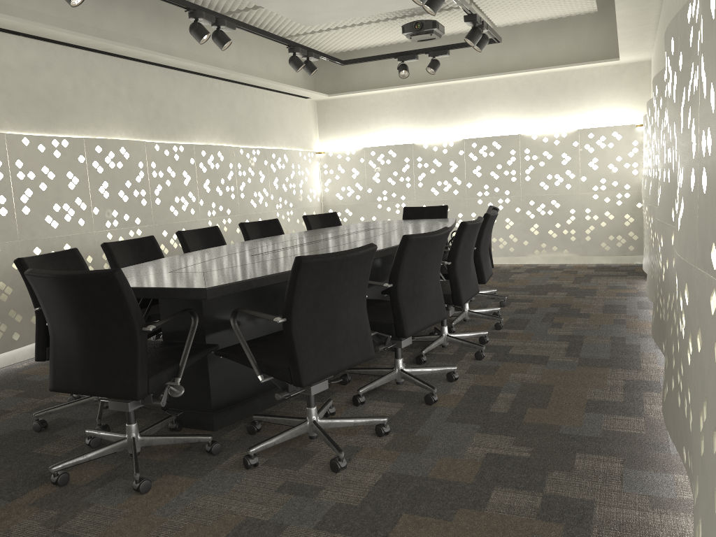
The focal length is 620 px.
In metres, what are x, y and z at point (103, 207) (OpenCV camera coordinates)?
(-1.82, -0.44, 4.44)

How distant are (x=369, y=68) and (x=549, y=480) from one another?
20.0 ft

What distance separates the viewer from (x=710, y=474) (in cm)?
109

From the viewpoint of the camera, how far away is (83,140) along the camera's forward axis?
4.27m

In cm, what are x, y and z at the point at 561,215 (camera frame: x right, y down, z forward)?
(213, -55, 650)

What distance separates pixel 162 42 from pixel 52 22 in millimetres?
1079

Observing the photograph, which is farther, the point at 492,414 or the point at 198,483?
the point at 492,414

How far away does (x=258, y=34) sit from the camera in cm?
438

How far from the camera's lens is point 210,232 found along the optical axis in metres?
4.18

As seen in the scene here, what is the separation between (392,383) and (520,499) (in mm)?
1215

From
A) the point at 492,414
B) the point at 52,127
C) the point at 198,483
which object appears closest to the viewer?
the point at 198,483

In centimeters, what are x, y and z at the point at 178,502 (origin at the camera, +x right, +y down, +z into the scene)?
(-57, 75, 199)

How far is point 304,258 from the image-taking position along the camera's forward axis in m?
2.01

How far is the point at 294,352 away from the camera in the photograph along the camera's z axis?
6.81ft

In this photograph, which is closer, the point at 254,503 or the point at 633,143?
the point at 254,503

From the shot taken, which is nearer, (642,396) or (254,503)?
(254,503)

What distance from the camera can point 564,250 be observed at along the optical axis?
6.68 m

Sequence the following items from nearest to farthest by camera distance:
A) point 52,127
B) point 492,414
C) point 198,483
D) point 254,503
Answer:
1. point 254,503
2. point 198,483
3. point 492,414
4. point 52,127

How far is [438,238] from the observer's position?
2761 mm

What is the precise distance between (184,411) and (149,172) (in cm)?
278

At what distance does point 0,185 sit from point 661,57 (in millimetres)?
4347

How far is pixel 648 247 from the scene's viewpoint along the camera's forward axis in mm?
4582

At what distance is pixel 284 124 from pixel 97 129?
8.91ft
